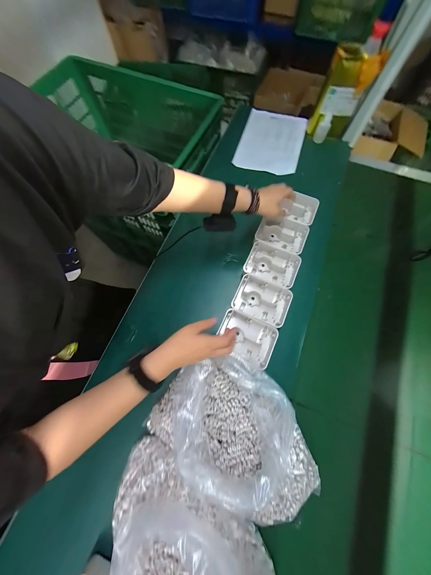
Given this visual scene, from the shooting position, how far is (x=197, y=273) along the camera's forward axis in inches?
21.78

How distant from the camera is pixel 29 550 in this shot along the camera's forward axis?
0.431 m

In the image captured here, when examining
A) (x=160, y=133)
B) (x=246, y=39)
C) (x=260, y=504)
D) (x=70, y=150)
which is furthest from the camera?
(x=246, y=39)

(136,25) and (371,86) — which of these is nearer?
(371,86)

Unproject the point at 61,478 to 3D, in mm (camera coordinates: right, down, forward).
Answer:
(-453, 562, 570)

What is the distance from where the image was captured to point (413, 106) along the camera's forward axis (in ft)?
3.436

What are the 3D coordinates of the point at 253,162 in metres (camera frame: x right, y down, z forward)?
(0.123, -0.404, 0.622)

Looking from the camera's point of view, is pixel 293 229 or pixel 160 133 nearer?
pixel 293 229

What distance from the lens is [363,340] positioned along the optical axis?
55.1cm

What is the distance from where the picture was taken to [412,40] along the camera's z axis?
0.424m

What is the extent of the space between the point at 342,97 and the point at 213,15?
63.21 inches

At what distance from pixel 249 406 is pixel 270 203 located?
424 millimetres

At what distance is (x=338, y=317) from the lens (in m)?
0.585

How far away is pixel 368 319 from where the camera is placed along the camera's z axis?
546mm

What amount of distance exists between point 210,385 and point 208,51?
2176mm

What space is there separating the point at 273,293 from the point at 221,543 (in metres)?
0.433

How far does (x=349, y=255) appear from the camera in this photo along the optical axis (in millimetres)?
535

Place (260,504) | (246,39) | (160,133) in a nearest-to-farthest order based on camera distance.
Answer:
(260,504) → (160,133) → (246,39)

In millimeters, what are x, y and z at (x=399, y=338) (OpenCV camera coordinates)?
(484, 135, 508)

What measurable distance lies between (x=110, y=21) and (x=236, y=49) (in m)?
1.071

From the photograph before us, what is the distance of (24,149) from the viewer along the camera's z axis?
0.153 meters

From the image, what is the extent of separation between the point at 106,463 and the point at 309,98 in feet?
7.493

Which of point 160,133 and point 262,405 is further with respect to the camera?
point 160,133
